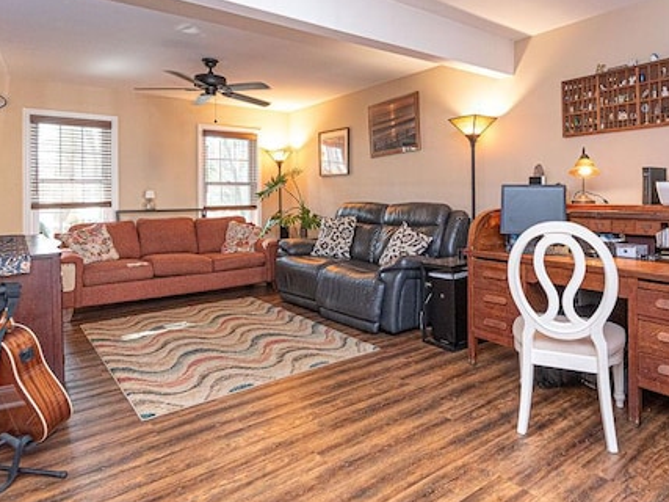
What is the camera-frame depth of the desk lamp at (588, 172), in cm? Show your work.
Edges: (584, 147), (589, 203)
Real size parallel to the image plane ≈ 39.9 cm
Apparent size = √((589 − 584)² + (203 − 147)²) = 56 px
Focal length ≈ 490 px
Depth = focal length × real size / apparent size = 490 × 39.9 / 56 = 349.1 cm
